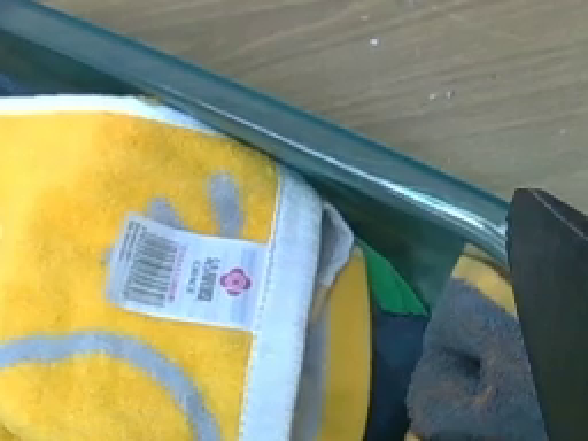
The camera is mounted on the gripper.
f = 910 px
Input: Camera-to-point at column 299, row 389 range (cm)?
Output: 26.8 cm
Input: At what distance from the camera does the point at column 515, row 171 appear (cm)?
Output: 32.7 cm
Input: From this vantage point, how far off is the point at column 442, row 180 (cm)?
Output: 25.2 cm
